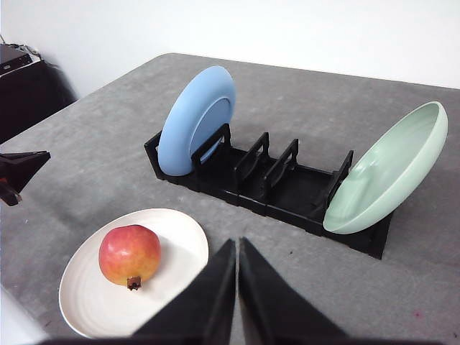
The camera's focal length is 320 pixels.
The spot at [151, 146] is 0.07 metres above the table.
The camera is 0.38 metres above the table.
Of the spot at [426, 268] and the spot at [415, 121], the spot at [426, 268] is lower.
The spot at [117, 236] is 0.07 metres above the table.
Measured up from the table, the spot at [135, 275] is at 0.03 metres.
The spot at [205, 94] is 0.17 metres above the table.
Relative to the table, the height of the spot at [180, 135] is 0.13 metres.
